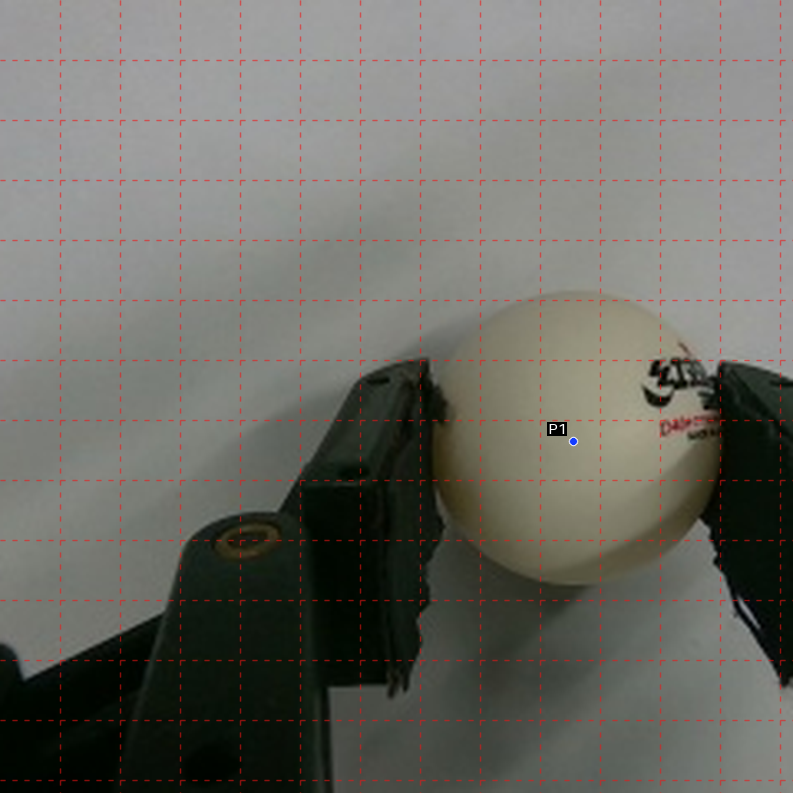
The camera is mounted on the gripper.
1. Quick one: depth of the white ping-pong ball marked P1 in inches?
2.9 inches
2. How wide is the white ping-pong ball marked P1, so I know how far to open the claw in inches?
1.3 inches
